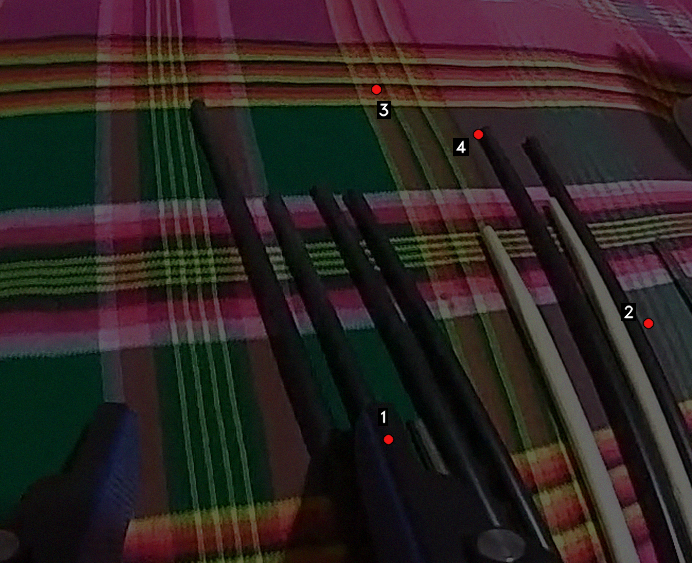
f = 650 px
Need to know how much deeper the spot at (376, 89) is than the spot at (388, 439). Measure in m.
0.094 m
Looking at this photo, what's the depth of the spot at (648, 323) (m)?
0.174 m
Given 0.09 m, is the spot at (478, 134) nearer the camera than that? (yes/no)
No
